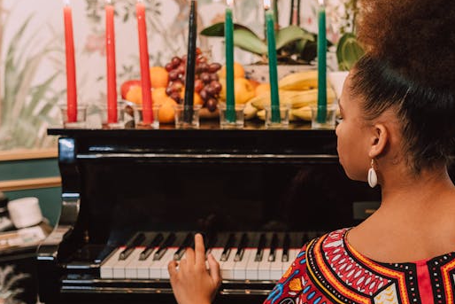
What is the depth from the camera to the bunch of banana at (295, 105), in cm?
181.6
